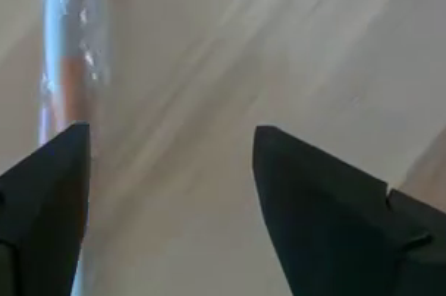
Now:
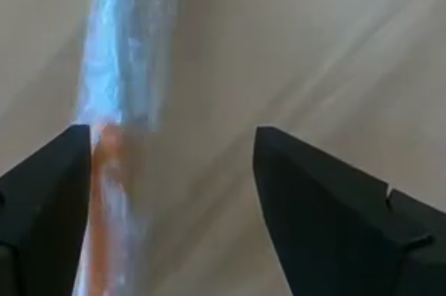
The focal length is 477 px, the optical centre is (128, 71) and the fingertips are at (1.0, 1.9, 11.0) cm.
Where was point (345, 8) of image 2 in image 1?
out of view
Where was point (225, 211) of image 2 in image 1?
[154, 133]
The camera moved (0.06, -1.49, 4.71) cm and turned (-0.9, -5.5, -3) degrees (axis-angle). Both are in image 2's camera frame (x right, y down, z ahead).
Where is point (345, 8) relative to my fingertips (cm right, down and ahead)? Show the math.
In image 1: out of view, so can't triangulate
Depth ≈ 11.4 cm
Right of the camera = (x − centre x) × depth / focal length = (345 − 128) × 11.4 / 477 = 5.2 cm
Down from the camera = (y − centre y) × depth / focal length = (8 − 71) × 11.4 / 477 = -1.5 cm
Offset = (right, down, depth) − fingertips = (5.2, -1.5, 11.4) − (1.0, 1.9, 11.0) = (4.2, -3.4, 0.4) cm
Between the fingers? no
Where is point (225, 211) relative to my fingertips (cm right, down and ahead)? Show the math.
In image 1: (154, 133)
Lens distortion: small
Without the rotation = (154, 133) rotated by (0.9, 5.5, 3) degrees = (197, 128)
Parallax in y = 128 − 211 = -83 px
Pixels from centre = 128 − 71 = 57 px
Depth = (focal length × move down − pixels from centre × move ahead) / parallax = (477 × (-1.49) − 57 × 4.71) / (-83) = (-710.73 − 268.47) / (-83) = -979.2 / (-83) = 11.8 cm
Right of the camera = (x − centre x) × depth / focal length = (225 − 128) × 11.8 / 477 = 2.4 cm
Down from the camera = (y − centre y) × depth / focal length = (211 − 71) × 11.8 / 477 = 3.5 cm
Offset = (right, down, depth) − fingertips = (2.4, 3.5, 11.8) − (1.0, 1.9, 11.0) = (1.4, 1.6, 0.8) cm
Between the fingers? maybe
